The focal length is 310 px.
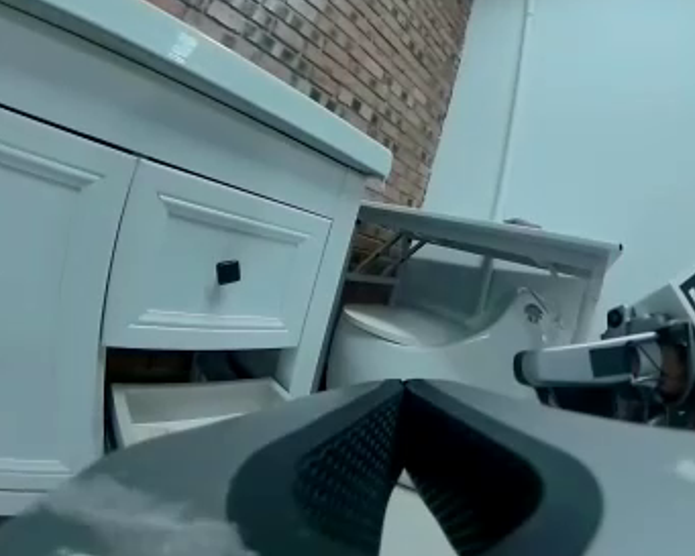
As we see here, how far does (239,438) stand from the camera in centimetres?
7.6

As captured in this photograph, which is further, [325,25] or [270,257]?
[325,25]

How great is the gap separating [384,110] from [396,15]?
426 millimetres

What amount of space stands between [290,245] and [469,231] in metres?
0.405

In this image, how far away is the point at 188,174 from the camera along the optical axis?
1.132 ft

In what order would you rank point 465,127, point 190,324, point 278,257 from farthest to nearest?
point 465,127, point 278,257, point 190,324

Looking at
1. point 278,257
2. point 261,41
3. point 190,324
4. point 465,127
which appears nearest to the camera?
point 190,324

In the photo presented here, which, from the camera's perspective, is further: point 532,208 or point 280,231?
point 532,208

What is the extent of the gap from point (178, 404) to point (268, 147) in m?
0.408

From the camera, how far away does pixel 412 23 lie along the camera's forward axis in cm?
100.4

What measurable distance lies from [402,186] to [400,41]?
614 mm

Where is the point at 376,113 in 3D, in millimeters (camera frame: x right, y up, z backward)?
(97, 613, -1034)

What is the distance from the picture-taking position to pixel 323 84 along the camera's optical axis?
0.866m

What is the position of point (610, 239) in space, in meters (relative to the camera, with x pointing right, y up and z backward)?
(0.909, 0.101, -0.841)

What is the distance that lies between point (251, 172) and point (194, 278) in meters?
0.159

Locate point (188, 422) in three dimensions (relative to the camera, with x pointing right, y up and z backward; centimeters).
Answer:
(-24.7, -22.9, -45.4)

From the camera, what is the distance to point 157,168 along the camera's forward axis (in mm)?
318

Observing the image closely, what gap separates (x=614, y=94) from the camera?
78.7 cm

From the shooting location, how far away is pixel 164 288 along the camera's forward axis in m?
0.368

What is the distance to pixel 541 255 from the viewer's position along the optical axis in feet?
1.975

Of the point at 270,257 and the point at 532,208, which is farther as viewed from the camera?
the point at 532,208

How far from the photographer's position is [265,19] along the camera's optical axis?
27.04 inches

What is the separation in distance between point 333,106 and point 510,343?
886 millimetres
